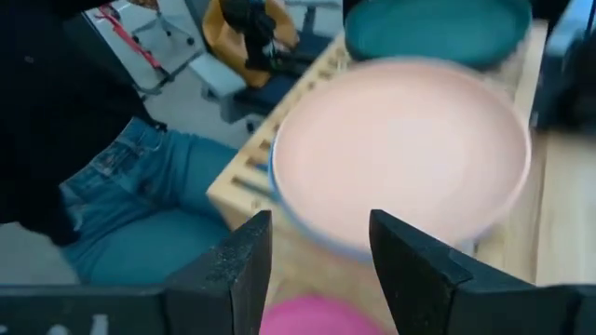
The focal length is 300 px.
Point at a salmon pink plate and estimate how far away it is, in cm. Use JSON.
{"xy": [402, 142], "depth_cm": 26.8}
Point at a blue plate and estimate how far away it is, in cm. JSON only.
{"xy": [467, 32], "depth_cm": 35.1}
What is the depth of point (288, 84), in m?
1.154
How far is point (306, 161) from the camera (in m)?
0.270
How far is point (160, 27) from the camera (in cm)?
262.1
